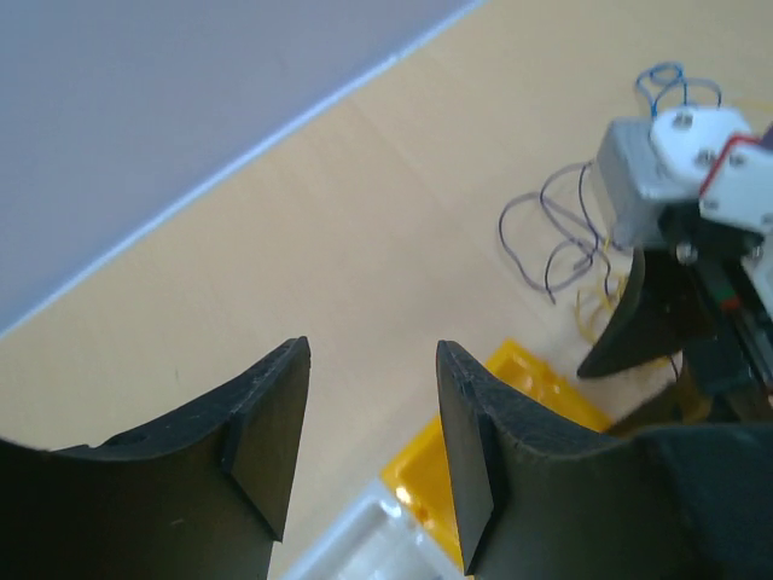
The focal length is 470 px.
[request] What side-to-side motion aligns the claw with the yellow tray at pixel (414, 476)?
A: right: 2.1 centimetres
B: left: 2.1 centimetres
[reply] A
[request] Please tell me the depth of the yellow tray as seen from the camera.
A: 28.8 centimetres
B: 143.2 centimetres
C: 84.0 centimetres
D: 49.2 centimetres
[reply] A
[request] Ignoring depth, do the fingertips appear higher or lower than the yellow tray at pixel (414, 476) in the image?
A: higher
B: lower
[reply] A
